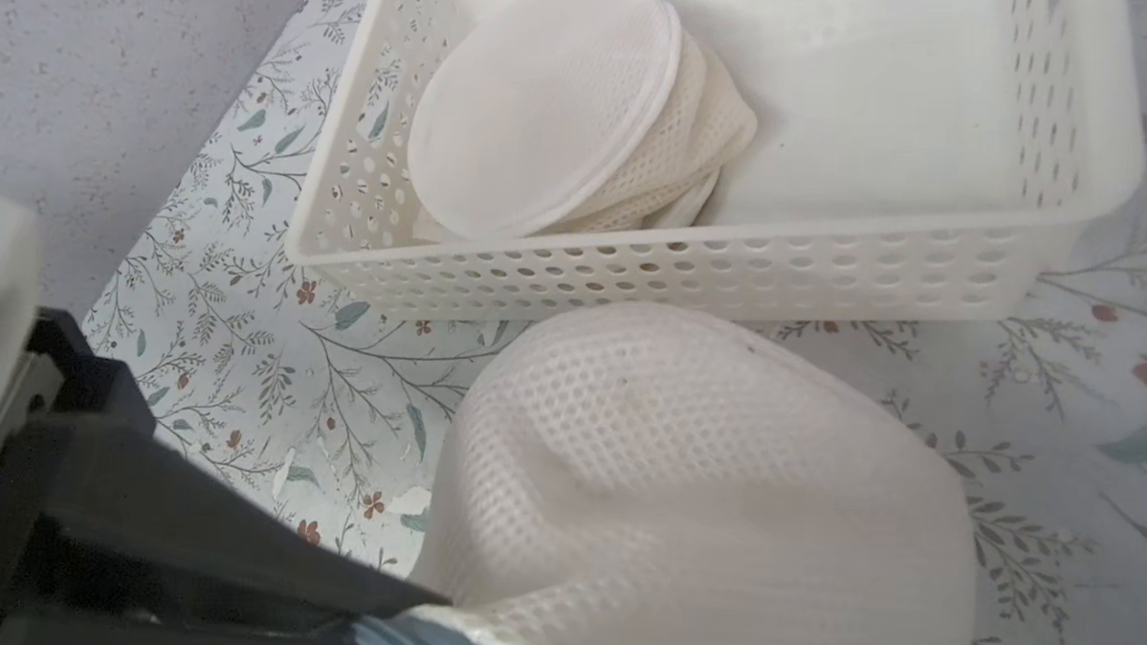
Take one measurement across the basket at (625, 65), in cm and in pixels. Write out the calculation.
Actual size: about 35.0 cm
Edge pixels: (346, 65), (1132, 65)
Size in pixels = 1132 - 346 = 786 px
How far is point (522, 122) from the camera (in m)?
0.338
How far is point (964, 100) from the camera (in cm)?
29.6
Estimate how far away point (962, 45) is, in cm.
30.6
